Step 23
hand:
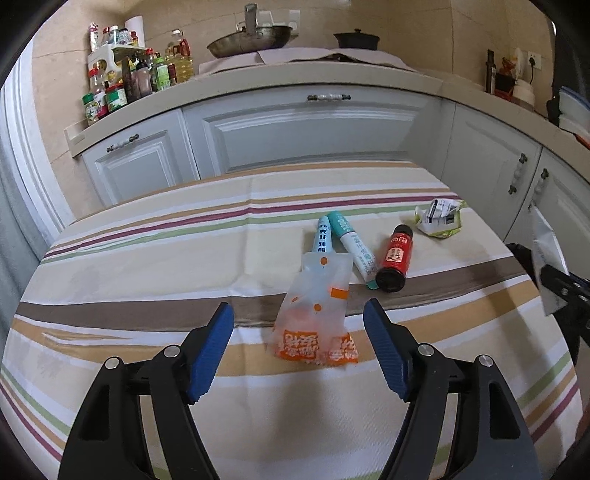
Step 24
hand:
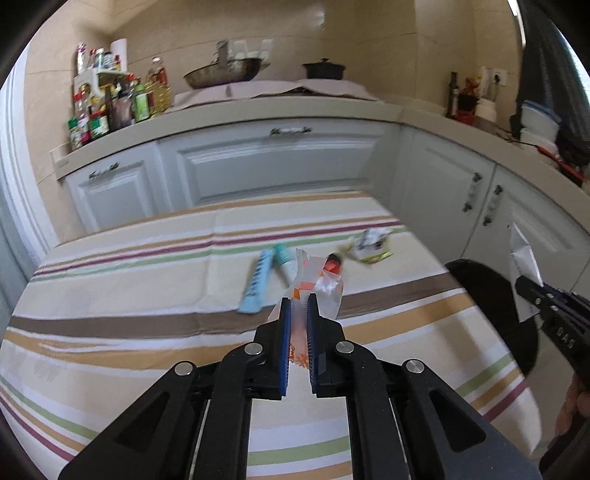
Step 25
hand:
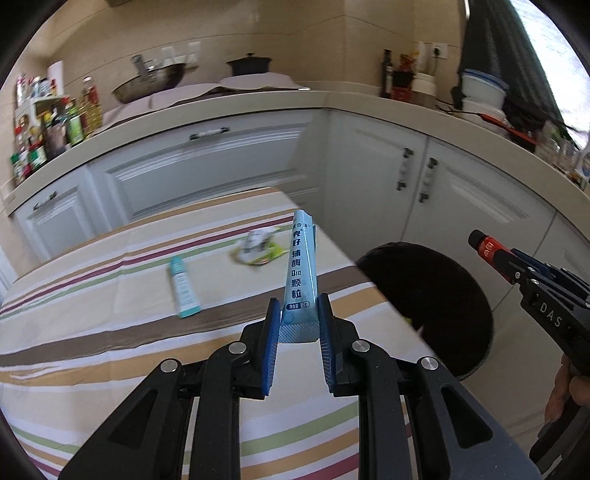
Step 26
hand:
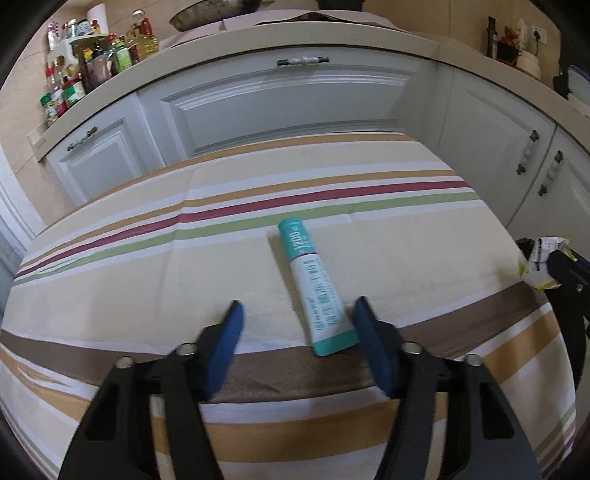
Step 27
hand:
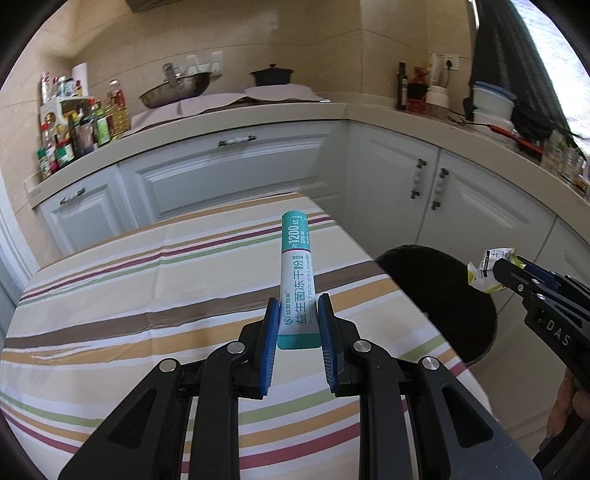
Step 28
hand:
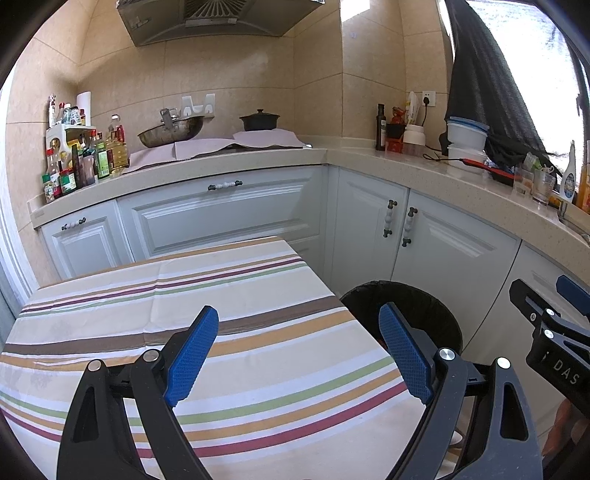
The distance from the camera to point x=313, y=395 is 8.1 inches.
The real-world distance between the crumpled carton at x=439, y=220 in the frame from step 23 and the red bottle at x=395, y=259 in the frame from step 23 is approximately 3.7 inches.
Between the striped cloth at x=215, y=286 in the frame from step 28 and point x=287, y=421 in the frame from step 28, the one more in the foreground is point x=287, y=421 in the frame from step 28.
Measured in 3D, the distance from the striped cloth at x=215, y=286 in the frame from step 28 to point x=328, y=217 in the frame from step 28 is 26.8 inches.
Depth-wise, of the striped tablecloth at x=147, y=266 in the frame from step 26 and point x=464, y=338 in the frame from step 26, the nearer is point x=464, y=338 in the frame from step 26.
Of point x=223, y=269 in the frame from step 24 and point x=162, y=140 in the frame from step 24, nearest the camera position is point x=223, y=269 in the frame from step 24.
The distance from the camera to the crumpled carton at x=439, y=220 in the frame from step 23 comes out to 7.9 inches.
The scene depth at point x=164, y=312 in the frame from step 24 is 8.1 inches.
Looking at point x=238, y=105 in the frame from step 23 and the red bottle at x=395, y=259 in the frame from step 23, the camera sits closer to the red bottle at x=395, y=259 in the frame from step 23.
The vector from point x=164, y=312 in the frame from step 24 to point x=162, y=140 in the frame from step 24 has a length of 21.0 inches.
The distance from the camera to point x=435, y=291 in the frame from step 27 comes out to 17.2 inches.
